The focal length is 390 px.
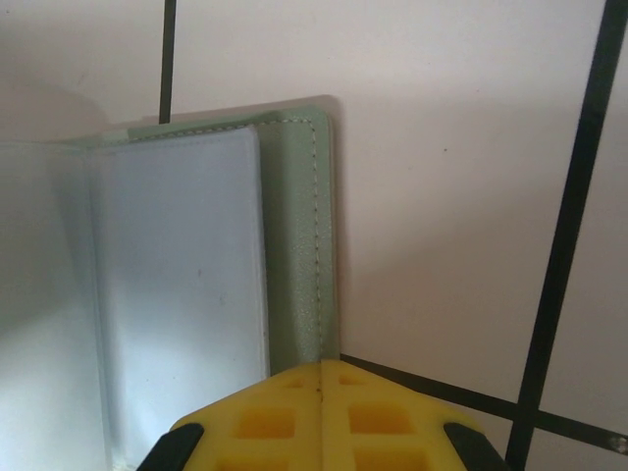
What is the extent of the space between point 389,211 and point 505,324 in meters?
0.03

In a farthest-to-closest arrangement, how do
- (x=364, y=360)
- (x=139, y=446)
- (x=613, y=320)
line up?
(x=139, y=446), (x=364, y=360), (x=613, y=320)

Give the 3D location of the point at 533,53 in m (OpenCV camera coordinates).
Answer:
(0.041, -0.035, 0.072)

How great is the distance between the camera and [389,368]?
90mm

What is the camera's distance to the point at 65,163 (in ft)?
0.33

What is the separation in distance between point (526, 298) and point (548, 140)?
31 millimetres

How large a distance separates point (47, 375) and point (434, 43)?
0.405 ft

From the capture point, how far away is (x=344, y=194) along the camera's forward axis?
8.9cm

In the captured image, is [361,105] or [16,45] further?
[16,45]

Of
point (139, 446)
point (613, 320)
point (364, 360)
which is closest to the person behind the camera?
point (613, 320)

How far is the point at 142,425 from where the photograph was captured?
0.11 metres

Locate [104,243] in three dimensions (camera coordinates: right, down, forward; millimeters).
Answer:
(-58, 1, 108)

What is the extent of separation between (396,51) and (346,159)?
0.03 m

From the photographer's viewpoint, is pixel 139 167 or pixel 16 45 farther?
pixel 16 45

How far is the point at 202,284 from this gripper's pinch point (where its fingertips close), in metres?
0.04

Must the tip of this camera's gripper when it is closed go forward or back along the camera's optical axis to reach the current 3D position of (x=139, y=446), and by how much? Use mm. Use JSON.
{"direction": "forward", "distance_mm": 19}

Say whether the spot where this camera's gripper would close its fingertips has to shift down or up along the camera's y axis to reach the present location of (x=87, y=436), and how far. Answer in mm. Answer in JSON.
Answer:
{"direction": "down", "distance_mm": 23}

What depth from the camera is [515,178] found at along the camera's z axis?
7.5 centimetres

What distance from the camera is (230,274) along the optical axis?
0.306 ft

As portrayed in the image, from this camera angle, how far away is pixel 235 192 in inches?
3.56

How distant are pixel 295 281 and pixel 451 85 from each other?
53 mm

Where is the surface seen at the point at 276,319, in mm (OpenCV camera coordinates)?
(-9, 19, 93)

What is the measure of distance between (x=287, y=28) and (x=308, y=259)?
5.4 cm

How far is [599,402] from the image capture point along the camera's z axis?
74 mm

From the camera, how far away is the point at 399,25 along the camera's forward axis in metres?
0.08

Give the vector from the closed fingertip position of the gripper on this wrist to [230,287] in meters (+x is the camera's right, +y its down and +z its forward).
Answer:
(-0.022, -0.023, 0.001)

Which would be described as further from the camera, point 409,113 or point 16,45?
point 16,45
